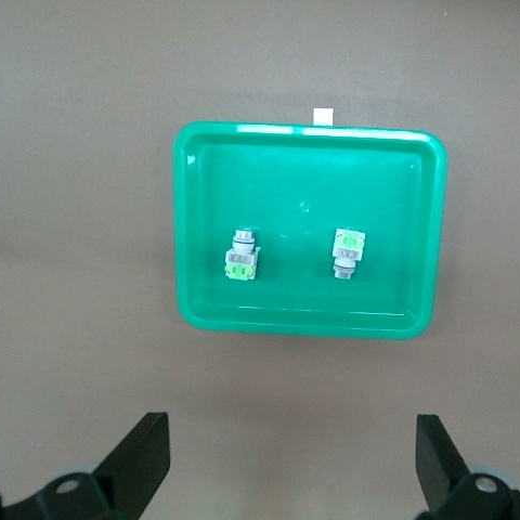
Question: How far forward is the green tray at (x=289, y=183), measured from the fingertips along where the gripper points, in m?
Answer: In the gripper's forward direction, the gap from the tips to the green tray at (x=289, y=183) measures 0.392 metres.

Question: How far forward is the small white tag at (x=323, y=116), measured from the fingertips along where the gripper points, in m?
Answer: In the gripper's forward direction, the gap from the tips to the small white tag at (x=323, y=116) measures 0.380 metres.

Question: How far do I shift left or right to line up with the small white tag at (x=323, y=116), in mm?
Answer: The horizontal offset in the image from the tool tip to the small white tag at (x=323, y=116) is 13 millimetres to the right.

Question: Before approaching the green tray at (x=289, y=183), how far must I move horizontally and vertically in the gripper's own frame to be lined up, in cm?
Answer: The sideways and vertical offset from the gripper's axis to the green tray at (x=289, y=183) is 3.0 centimetres to the left and 13.3 centimetres up.

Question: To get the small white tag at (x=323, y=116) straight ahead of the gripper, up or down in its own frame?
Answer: In the end effector's frame, pointing straight at the small white tag at (x=323, y=116) requires the gripper to move up.

